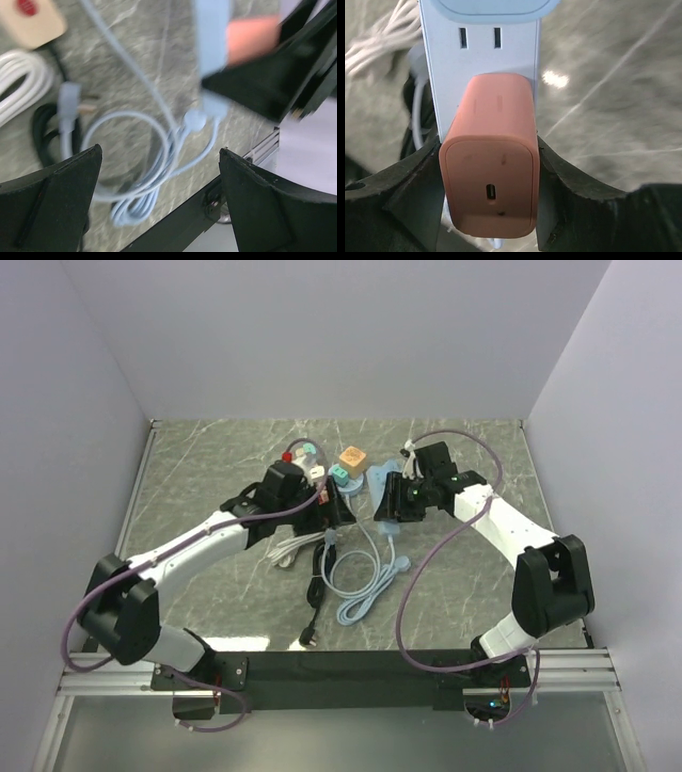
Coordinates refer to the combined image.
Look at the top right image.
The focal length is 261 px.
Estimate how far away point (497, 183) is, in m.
0.09
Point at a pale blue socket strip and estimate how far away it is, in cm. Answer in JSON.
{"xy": [480, 35], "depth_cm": 10.0}
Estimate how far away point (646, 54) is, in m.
0.20
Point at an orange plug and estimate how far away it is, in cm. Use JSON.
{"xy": [490, 140], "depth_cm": 7.8}
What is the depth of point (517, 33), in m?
0.10
